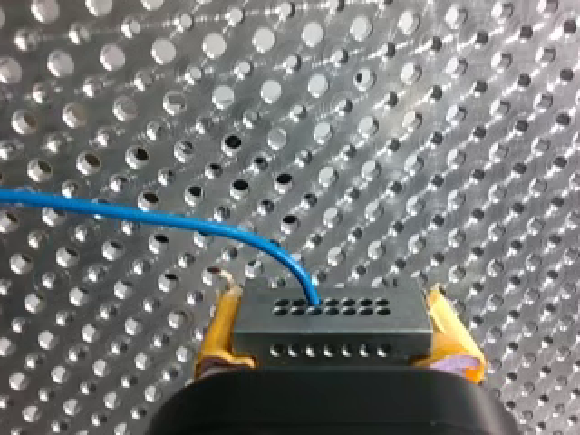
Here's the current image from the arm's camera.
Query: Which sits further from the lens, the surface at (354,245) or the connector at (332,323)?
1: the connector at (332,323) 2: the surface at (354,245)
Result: 2
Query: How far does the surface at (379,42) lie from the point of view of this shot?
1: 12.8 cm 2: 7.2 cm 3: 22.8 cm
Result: 3
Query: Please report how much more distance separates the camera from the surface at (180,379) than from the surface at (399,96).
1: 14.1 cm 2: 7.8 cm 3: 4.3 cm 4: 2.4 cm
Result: 3
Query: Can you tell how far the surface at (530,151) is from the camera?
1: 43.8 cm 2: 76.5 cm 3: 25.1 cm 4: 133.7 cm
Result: 3
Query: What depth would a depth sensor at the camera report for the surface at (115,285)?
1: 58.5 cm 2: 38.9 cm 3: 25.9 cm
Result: 3
